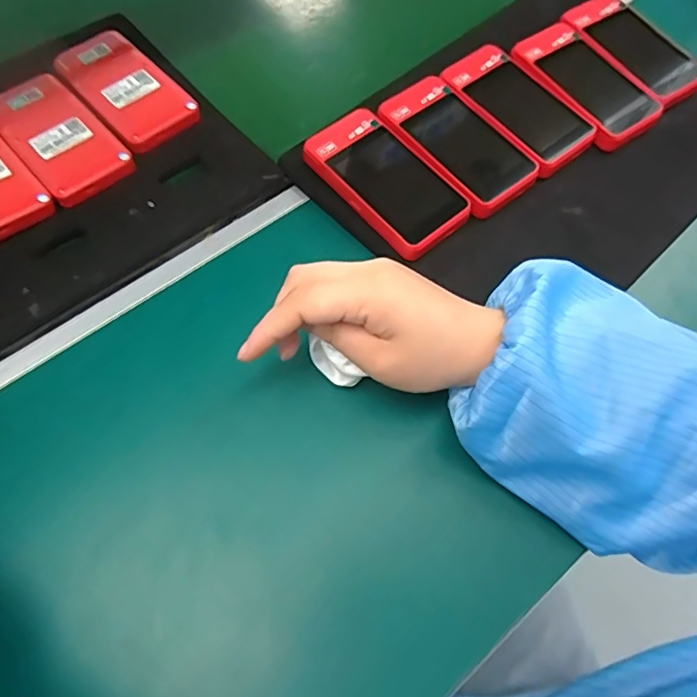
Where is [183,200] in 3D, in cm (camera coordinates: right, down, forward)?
(-12.3, -11.0, 40.2)

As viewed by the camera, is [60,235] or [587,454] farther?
[60,235]

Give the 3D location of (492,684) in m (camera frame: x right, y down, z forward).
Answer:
(0.117, 0.273, 0.438)

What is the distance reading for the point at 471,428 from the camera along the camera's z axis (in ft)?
0.93

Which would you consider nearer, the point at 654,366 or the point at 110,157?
the point at 654,366

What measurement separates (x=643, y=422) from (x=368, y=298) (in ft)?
0.50

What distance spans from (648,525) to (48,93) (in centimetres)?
50.8

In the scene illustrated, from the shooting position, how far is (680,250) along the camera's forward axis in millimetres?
400

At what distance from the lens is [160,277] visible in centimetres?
38.2

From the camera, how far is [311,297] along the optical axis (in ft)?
0.90

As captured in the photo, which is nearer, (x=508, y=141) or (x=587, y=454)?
(x=587, y=454)

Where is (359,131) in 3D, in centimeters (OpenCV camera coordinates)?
(0.8, -15.9, 39.5)

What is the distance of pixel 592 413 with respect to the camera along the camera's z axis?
273 millimetres

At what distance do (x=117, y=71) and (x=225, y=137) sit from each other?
0.337 ft

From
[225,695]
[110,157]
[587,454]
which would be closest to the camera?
[587,454]

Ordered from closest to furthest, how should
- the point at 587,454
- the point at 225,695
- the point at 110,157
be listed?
1. the point at 587,454
2. the point at 225,695
3. the point at 110,157

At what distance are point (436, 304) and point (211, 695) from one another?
293 millimetres

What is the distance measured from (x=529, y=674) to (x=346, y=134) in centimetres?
45.2

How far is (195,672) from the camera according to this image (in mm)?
351

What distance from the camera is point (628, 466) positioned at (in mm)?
273

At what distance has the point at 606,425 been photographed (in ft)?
0.89

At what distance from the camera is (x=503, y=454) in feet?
0.95

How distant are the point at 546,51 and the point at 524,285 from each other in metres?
0.26
